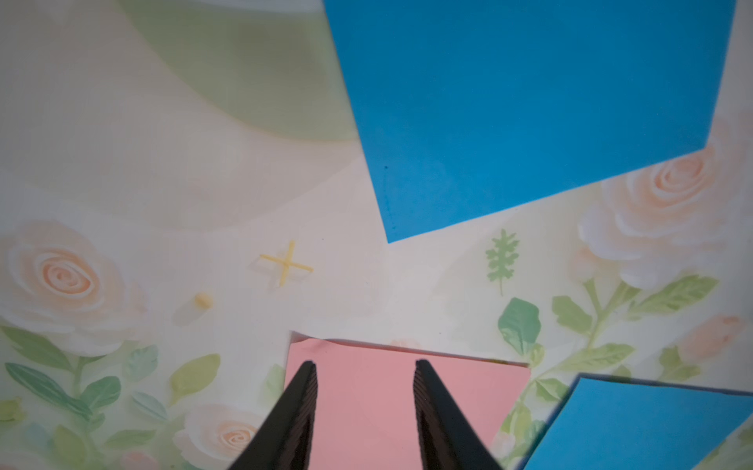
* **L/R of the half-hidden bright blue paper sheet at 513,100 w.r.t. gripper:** right
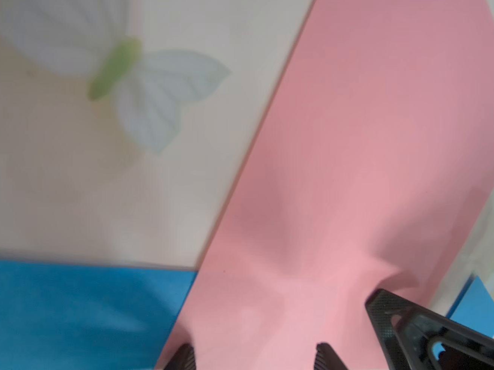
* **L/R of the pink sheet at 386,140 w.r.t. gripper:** right
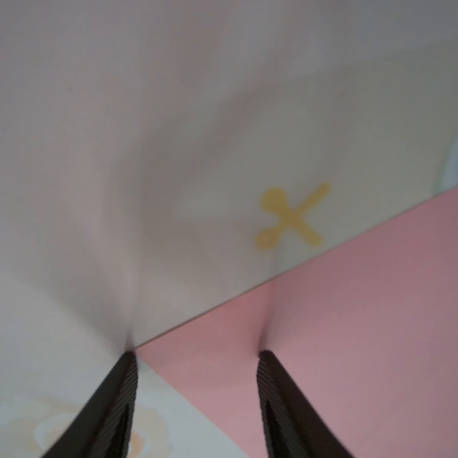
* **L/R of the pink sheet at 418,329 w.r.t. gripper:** right
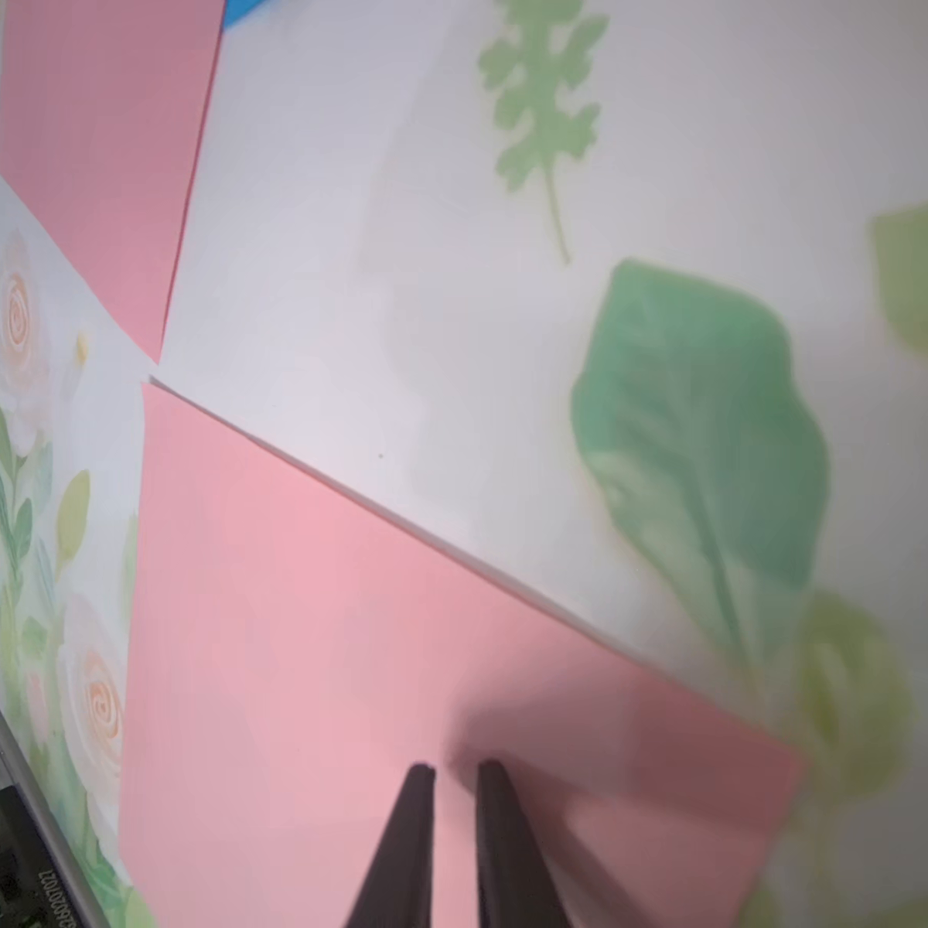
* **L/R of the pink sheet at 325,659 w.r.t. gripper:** left
